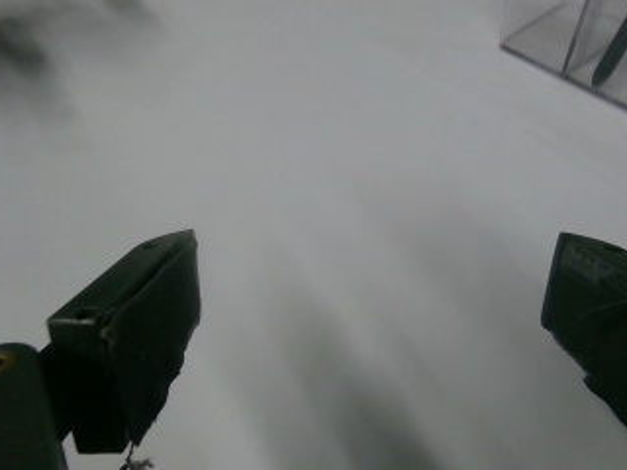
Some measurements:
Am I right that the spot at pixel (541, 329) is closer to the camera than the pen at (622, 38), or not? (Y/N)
Y

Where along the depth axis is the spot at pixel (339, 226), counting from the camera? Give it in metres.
0.181 metres

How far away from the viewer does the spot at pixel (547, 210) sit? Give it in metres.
0.167 metres

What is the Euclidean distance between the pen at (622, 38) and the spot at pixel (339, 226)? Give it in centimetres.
14.2 centimetres

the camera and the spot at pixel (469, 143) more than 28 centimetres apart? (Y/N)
N

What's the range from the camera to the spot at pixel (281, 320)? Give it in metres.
0.162 metres

